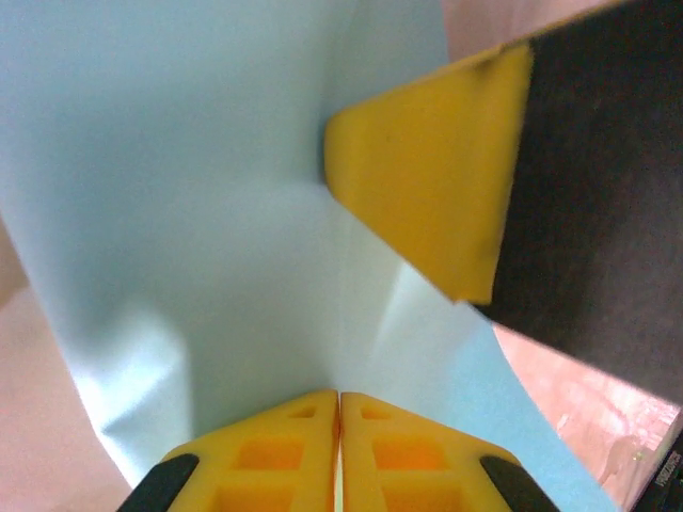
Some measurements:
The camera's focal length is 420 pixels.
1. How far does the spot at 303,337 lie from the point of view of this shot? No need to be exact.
Around 9 cm
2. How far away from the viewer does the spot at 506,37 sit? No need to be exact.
Around 11 cm
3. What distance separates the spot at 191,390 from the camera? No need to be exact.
Around 7 cm
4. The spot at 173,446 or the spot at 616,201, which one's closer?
The spot at 616,201
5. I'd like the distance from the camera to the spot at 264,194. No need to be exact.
Around 8 cm
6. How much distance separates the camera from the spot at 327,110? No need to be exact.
Around 8 cm
